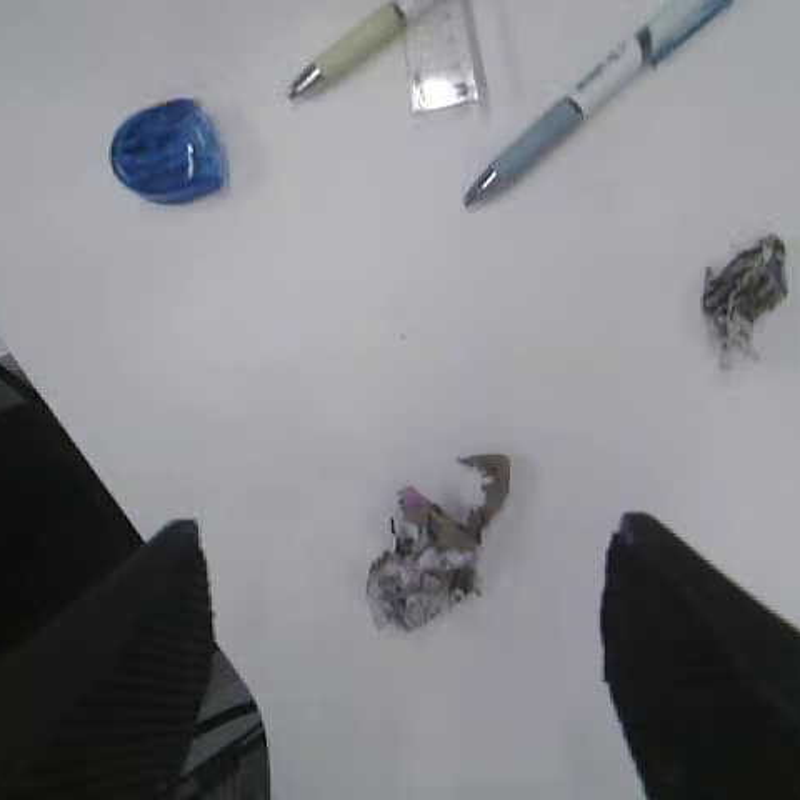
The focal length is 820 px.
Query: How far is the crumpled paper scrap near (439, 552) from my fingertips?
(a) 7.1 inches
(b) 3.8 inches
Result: a
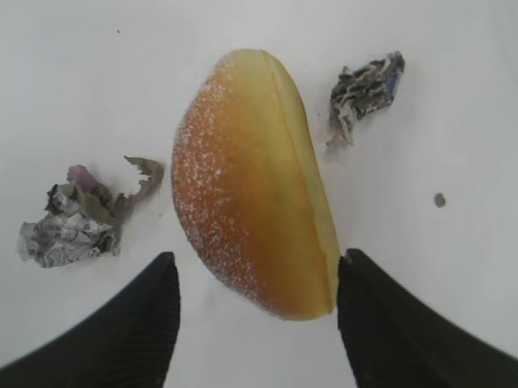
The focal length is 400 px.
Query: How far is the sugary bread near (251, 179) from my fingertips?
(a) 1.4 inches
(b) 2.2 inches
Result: a
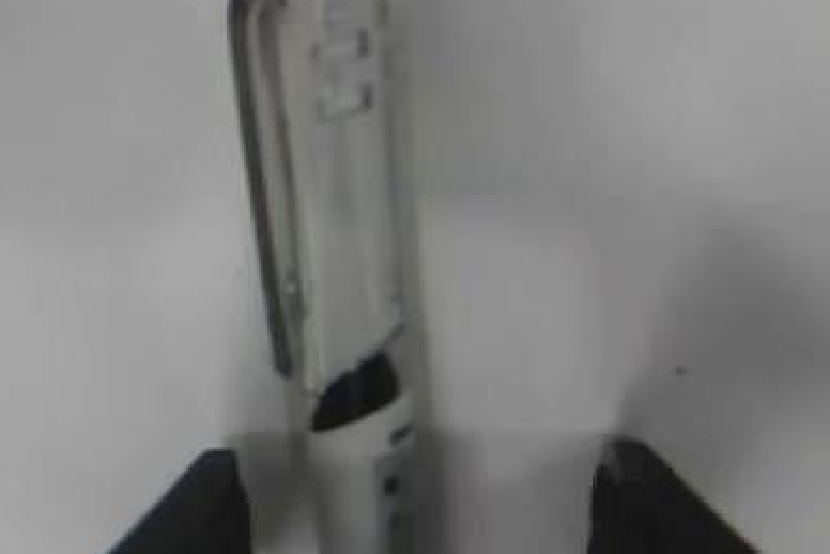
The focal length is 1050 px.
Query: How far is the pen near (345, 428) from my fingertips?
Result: 0.6 inches
